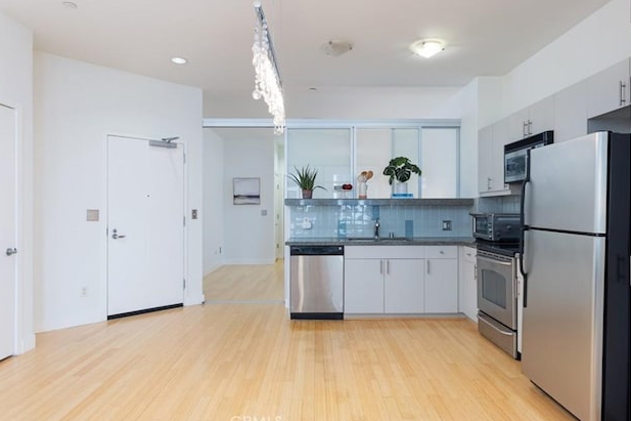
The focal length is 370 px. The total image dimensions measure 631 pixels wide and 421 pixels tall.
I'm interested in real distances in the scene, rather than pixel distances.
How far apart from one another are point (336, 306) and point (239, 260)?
14.5ft

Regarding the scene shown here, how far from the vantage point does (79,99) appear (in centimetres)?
389

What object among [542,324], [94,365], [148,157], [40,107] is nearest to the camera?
[542,324]

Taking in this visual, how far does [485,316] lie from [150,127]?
419 cm

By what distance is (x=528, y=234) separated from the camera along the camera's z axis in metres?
2.46

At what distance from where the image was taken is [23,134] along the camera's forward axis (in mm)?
3129

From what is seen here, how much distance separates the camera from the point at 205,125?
4.82 meters

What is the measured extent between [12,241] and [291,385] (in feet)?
8.47

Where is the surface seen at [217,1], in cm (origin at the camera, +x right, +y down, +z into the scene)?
(-73, -156, 274)

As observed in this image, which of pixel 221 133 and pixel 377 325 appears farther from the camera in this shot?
pixel 221 133

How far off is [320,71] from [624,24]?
8.54 feet

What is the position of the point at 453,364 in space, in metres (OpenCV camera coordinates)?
(1.10, 1.22, 2.91)

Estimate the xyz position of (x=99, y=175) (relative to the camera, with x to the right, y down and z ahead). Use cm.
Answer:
(-235, -38, 400)

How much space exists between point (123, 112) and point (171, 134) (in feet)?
1.89

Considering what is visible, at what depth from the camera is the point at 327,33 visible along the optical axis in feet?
10.6

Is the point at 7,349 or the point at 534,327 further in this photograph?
the point at 7,349

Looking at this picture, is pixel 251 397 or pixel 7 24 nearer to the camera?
pixel 251 397

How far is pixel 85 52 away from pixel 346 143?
2974 mm

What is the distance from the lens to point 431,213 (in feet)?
15.3

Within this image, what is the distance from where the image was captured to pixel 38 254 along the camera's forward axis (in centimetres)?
363

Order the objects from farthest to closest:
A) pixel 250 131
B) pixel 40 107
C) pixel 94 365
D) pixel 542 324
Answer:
pixel 250 131, pixel 40 107, pixel 94 365, pixel 542 324

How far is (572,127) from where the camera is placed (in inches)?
106

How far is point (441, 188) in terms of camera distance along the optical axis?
469cm
